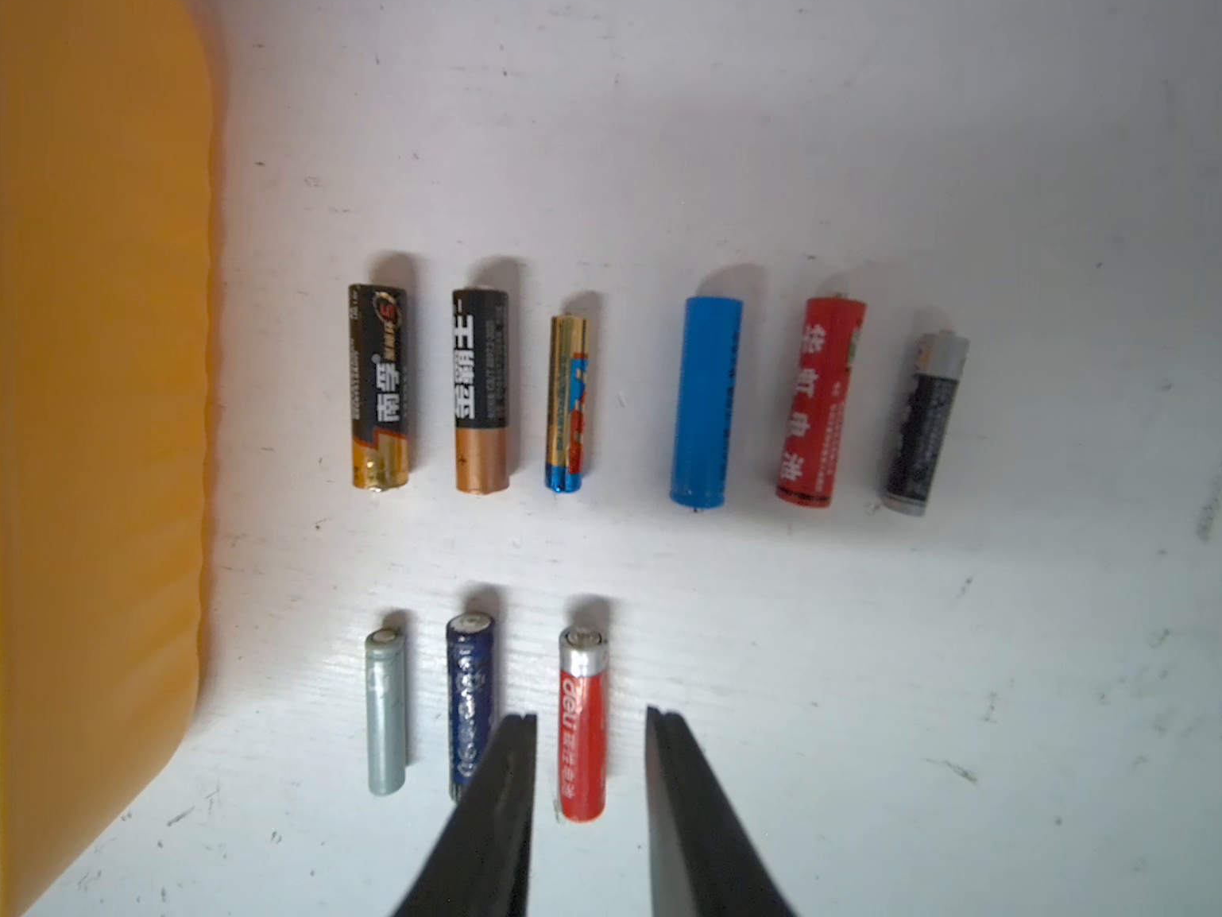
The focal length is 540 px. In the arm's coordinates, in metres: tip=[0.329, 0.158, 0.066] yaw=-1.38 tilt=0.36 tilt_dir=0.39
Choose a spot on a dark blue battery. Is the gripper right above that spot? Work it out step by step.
Dark blue battery: at (713, 315)
Spot straight below the gripper: (598, 610)
Error right in the picture ≈ 0.027 m
Error up in the picture ≈ 0.074 m
Picture right, in the arm's axes = (cos(yaw), sin(yaw)) = (cos(-1.38), sin(-1.38)) = (0.190, -0.982)
Picture up, in the arm's axes = (-sin(yaw), cos(yaw)) = (0.982, 0.190)
Move = error right × picture right + error up × picture up = 0.027 × (0.190, -0.982) + 0.074 × (0.982, 0.190) = (0.078, -0.012) m
Target = tip + move = (0.329, 0.158) + (0.078, -0.012) = (0.407, 0.146) m
Distance to move = √(0.078² + (-0.012)²) = 0.079 m
Lined up (within 0.02 m)? 0.079 ≥ 0.02, so no
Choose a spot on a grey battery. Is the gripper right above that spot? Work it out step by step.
Grey battery: at (941, 352)
Spot straight below the gripper: (598, 610)
Error right in the picture ≈ 0.081 m
Error up in the picture ≈ 0.067 m
Picture right, in the arm's axes = (cos(yaw), sin(yaw)) = (cos(-1.38), sin(-1.38)) = (0.190, -0.982)
Picture up, in the arm's axes = (-sin(yaw), cos(yaw)) = (0.982, 0.190)
Move = error right × picture right + error up × picture up = 0.081 × (0.190, -0.982) + 0.067 × (0.982, 0.190) = (0.081, -0.067) m
Target = tip + move = (0.329, 0.158) + (0.081, -0.067) = (0.410, 0.091) m
Distance to move = √(0.081² + (-0.067)²) = 0.105 m
Lined up (within 0.02 m)? 0.105 ≥ 0.02, so no
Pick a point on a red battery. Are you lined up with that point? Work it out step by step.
Red battery: at (834, 315)
Spot straight below the gripper: (598, 610)
Error right in the picture ≈ 0.054 m
Error up in the picture ≈ 0.075 m
Picture right, in the arm's axes = (cos(yaw), sin(yaw)) = (cos(-1.38), sin(-1.38)) = (0.190, -0.982)
Picture up, in the arm's axes = (-sin(yaw), cos(yaw)) = (0.982, 0.190)
Move = error right × picture right + error up × picture up = 0.054 × (0.190, -0.982) + 0.075 × (0.982, 0.190) = (0.084, -0.039) m
Target = tip + move = (0.329, 0.158) + (0.084, -0.039) = (0.413, 0.119) m
Distance to move = √(0.084² + (-0.039)²) = 0.093 m
Lined up (within 0.02 m)? 0.093 ≥ 0.02, so no
